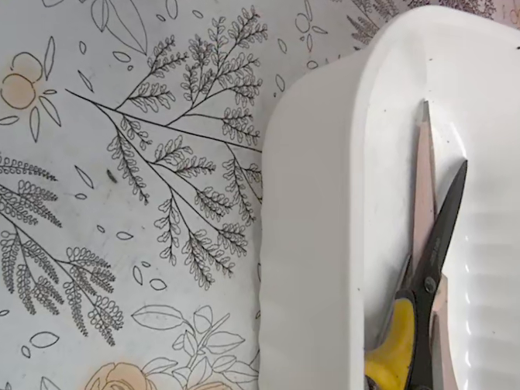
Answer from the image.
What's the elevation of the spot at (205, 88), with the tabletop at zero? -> 0.0 in.
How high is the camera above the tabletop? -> 6.6 in.
